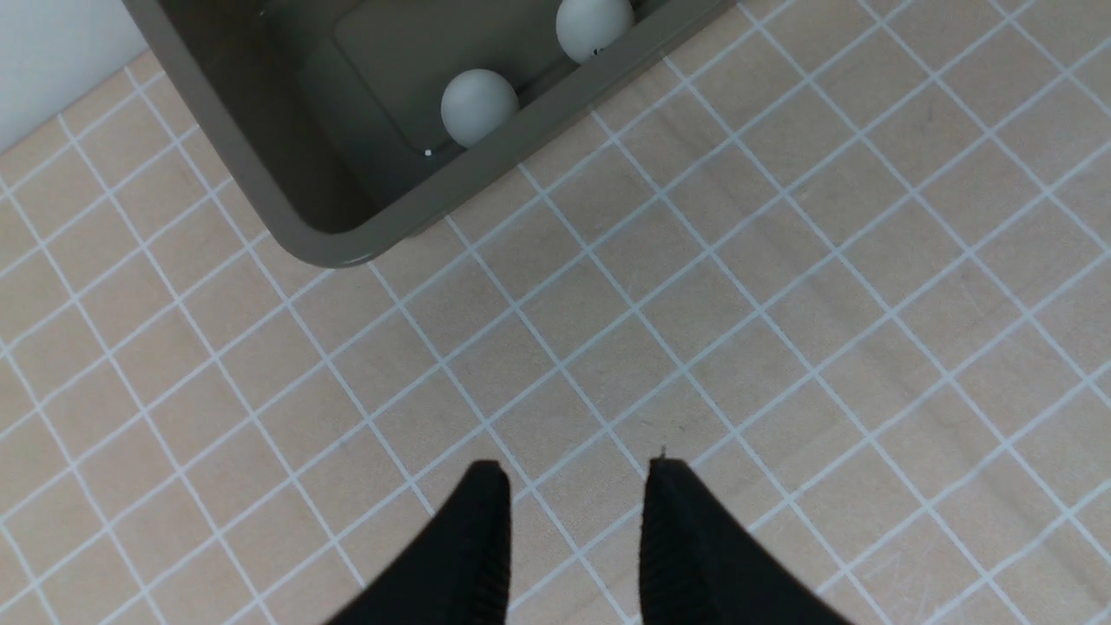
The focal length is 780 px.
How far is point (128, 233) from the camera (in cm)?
44.0
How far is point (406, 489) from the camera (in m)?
0.40
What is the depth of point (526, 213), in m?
0.41
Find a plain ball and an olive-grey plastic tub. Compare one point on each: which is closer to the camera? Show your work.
Plain ball: pixel (480, 105), depth ≈ 38.5 cm
Olive-grey plastic tub: pixel (310, 79), depth ≈ 44.1 cm
Compare the depths: 38.5 < 44.1
Closer: plain ball
